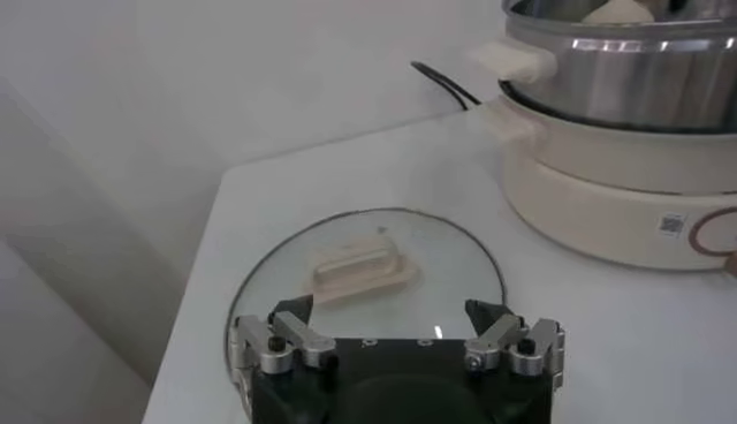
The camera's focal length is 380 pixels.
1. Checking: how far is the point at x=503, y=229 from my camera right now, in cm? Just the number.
41.8
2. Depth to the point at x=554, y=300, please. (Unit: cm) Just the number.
33.6
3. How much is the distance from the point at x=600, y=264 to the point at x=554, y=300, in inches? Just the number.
2.6
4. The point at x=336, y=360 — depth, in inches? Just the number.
5.8
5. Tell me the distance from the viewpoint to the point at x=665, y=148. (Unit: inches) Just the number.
10.9
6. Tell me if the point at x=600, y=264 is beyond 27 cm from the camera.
yep
